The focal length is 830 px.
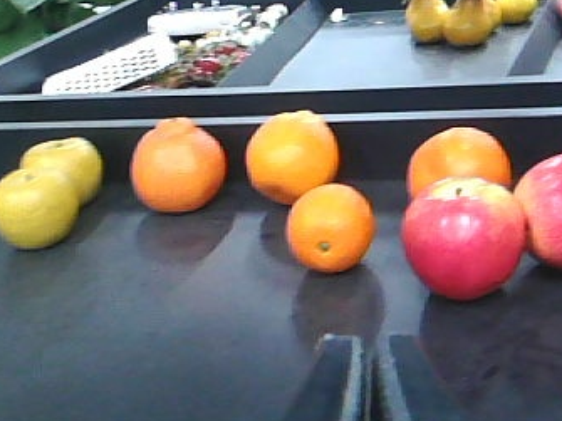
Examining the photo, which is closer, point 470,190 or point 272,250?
point 470,190

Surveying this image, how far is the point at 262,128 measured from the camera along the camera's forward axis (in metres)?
0.856

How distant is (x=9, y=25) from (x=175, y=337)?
7.134 ft

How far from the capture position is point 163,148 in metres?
0.864

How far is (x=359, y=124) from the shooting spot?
34.42 inches

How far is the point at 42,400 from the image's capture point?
62.3 centimetres

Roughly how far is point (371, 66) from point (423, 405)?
1250mm

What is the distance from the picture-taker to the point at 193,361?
0.635 metres

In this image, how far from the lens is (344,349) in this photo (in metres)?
0.121

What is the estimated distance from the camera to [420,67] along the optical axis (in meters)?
1.263

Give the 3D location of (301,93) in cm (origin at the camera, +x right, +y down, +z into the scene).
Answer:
(2.3, -14.1, 99.3)

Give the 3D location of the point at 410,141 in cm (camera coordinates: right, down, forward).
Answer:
(13.5, -7.2, 86.5)

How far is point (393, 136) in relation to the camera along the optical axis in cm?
86.8

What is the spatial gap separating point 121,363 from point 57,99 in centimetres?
56.5

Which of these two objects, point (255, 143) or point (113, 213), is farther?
point (113, 213)

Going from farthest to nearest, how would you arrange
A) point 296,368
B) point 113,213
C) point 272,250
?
point 113,213 → point 272,250 → point 296,368

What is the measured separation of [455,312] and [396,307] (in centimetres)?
4.7

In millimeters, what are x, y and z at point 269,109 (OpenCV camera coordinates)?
(-15, -123, 1015)

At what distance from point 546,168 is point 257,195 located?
0.360 m

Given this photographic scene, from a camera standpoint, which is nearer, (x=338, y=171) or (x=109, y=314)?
(x=109, y=314)

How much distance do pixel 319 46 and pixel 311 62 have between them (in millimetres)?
97

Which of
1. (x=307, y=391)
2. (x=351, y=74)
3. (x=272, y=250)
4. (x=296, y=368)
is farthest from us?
(x=351, y=74)

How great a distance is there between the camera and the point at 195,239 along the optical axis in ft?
2.741
